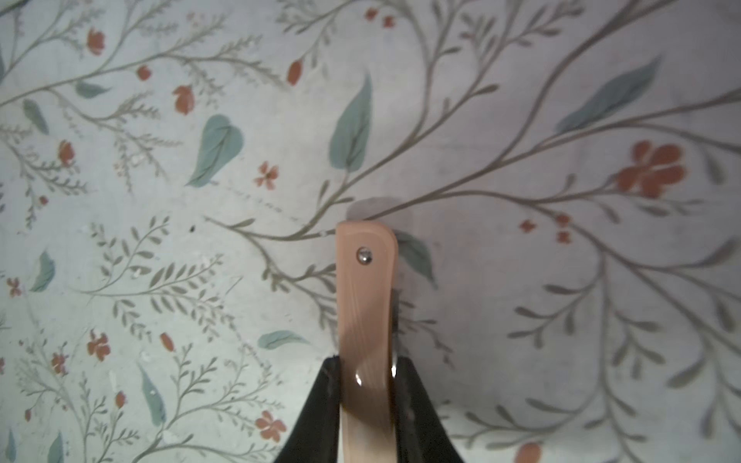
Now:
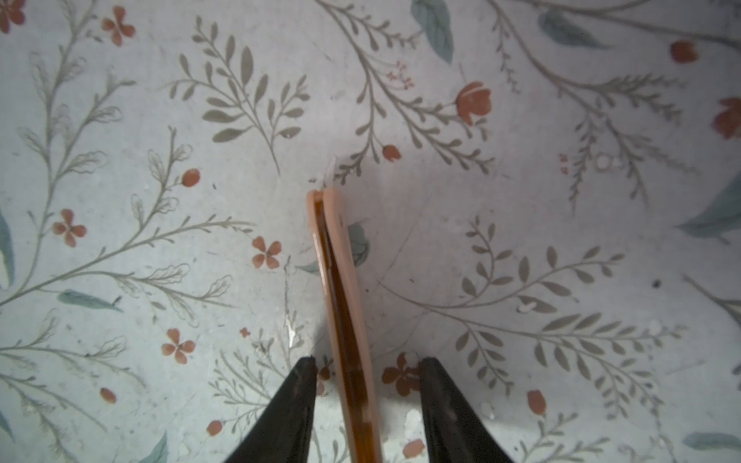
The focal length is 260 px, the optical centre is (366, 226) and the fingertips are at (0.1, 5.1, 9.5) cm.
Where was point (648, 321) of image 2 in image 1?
[200, 258]
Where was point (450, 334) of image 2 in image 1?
[108, 307]
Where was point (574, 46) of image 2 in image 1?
[96, 96]
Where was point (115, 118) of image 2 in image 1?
out of view
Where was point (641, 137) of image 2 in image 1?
[146, 135]
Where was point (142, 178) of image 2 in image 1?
out of view
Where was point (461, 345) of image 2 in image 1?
[115, 313]
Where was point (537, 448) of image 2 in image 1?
[181, 378]
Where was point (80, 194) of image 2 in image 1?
out of view
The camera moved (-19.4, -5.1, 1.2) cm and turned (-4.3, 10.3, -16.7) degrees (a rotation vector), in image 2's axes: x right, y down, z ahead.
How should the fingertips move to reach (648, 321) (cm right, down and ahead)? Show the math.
In image 1: (200, 258)
Lens distortion: small
With the camera's turn undone = (200, 258) rotated by (4.3, -10.3, 16.7) degrees = (125, 178)
Disparity in x = 125 − 648 = -523 px
Pixels from centre = 125 − 366 = -241 px
Depth = (focal length × move right − pixels from centre × move ahead) ÷ disparity = (260 × (-19.4) − (-241) × 1.2) ÷ (-523) = (-5044 − (-289.2)) ÷ (-523) = -4754.8 ÷ (-523) = 9.1 cm
Right of the camera ≈ 9.9 cm
Down from the camera ≈ 3.1 cm
Offset = (right, down, depth) − fingertips = (9.9, 3.1, 9.1) − (0.1, 5.1, 9.5) = (9.8, -2.0, -0.4) cm
Between the fingers? no
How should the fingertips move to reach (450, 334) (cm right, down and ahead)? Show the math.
In image 1: (108, 307)
Lens distortion: small
With the camera's turn undone = (108, 307) rotated by (4.3, -10.3, 16.7) degrees = (-16, 201)
Disparity in x = -16 − 450 = -466 px
Pixels from centre = -16 − 366 = -382 px
Depth = (focal length × move right − pixels from centre × move ahead) ÷ disparity = (260 × (-19.4) − (-382) × 1.2) ÷ (-466) = (-5044 − (-458.4)) ÷ (-466) = -4585.6 ÷ (-466) = 9.8 cm
Right of the camera ≈ 3.2 cm
Down from the camera ≈ 3.8 cm
Offset = (right, down, depth) − fingertips = (3.2, 3.8, 9.8) − (0.1, 5.1, 9.5) = (3.1, -1.3, 0.3) cm
Between the fingers? maybe
